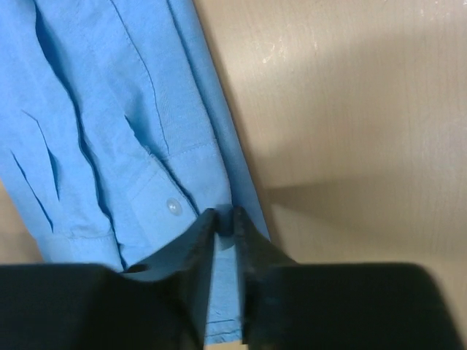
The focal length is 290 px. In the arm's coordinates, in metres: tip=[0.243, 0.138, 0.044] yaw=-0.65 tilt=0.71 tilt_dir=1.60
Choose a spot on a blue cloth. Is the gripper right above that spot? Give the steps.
Blue cloth: at (120, 146)
Going straight down, the gripper lands at: (238, 203)
Gap right in the image ~ -0.083 m
Gap up in the image ~ 0.026 m
Image right, in the arm's axes = (cos(yaw), sin(yaw)) = (cos(-0.65), sin(-0.65)) = (0.796, -0.605)
Image up, in the arm's axes = (-sin(yaw), cos(yaw)) = (0.605, 0.796)
Move = gap right * image right + gap up * image up = -0.083 * (0.796, -0.605) + 0.026 * (0.605, 0.796) = (-0.050, 0.071) m
Target = tip + move = (0.243, 0.138) + (-0.050, 0.071) = (0.193, 0.209) m
Length of the move = sqrt((-0.050)**2 + 0.071**2) = 0.087 m
Lined up (within 0.02 m)? 0.087 >= 0.02, so no
